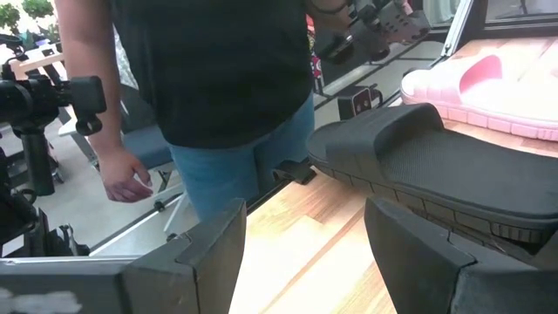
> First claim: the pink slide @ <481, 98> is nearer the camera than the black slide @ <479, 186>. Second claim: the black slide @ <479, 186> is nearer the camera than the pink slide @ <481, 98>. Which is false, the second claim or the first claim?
the first claim
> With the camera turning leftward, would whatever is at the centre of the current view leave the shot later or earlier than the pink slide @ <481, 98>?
later
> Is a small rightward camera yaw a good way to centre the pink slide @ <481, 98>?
yes
